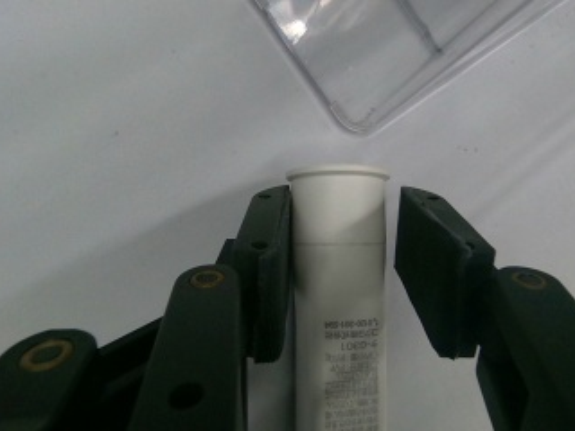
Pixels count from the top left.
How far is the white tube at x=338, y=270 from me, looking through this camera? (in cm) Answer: 8.8 centimeters
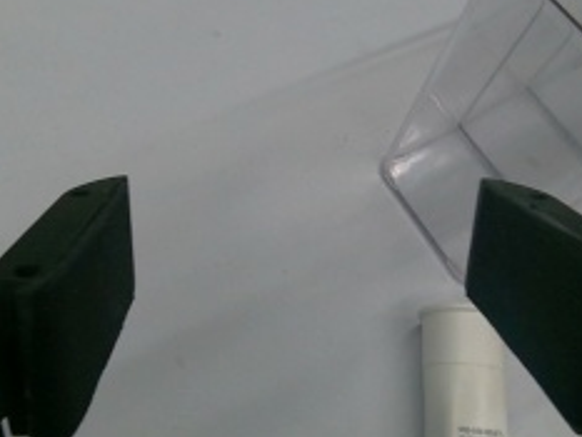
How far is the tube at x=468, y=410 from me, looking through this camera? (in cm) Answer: 16.6 centimeters
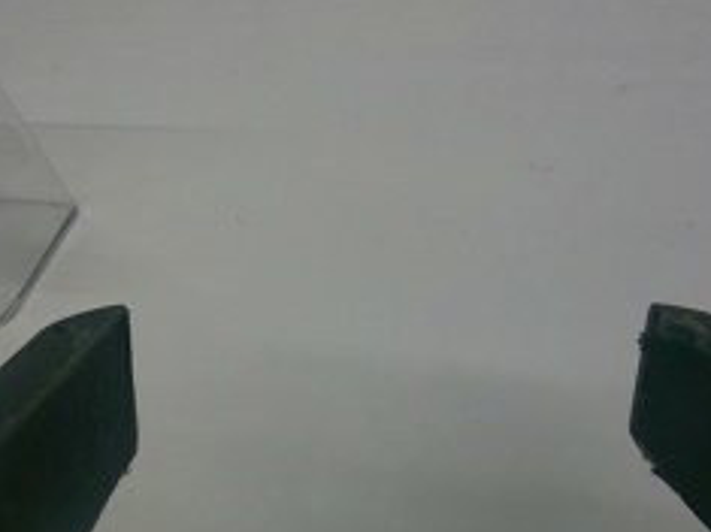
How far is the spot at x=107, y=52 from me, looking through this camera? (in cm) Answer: 32.0 centimeters
